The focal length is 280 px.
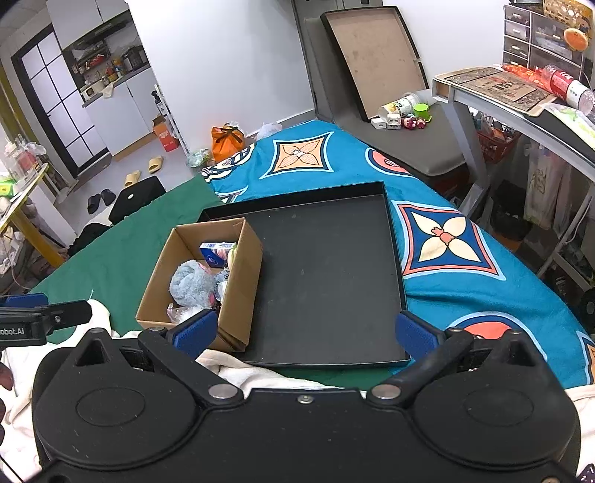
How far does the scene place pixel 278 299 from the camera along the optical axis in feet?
1.486

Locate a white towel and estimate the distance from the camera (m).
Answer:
(260, 375), 0.353 m

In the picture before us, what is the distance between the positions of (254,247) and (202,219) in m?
0.229

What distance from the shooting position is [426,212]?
0.493 meters

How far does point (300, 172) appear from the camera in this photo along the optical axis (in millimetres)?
673

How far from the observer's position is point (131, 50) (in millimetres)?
1853

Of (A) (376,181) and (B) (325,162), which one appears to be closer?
(A) (376,181)

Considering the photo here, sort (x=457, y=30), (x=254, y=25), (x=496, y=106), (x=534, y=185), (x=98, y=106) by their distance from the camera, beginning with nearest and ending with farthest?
(x=496, y=106) → (x=534, y=185) → (x=457, y=30) → (x=254, y=25) → (x=98, y=106)

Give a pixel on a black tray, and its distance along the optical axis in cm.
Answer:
(327, 282), 45.2 cm

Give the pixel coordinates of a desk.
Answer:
(501, 110)

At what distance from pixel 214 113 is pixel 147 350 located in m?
1.773

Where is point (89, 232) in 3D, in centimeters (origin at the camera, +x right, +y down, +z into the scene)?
(-118.9, -6.4, 118.2)

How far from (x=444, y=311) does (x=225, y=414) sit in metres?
0.409

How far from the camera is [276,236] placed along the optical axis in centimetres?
54.5

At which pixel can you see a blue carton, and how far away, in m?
[216, 252], 0.478 m

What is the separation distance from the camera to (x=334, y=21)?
0.693 m

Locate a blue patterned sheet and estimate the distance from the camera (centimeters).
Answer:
(465,267), 41.0 centimeters

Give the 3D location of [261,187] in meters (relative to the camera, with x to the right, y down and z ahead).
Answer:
(-0.109, -0.141, 0.672)

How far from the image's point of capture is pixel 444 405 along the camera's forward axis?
4.7cm

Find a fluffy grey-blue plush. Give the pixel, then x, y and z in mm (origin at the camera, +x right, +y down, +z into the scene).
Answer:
(192, 284), at (-183, 66, 418)

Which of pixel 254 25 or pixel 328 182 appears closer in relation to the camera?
pixel 328 182

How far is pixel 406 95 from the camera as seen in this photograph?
2.701ft

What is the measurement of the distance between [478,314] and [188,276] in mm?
468
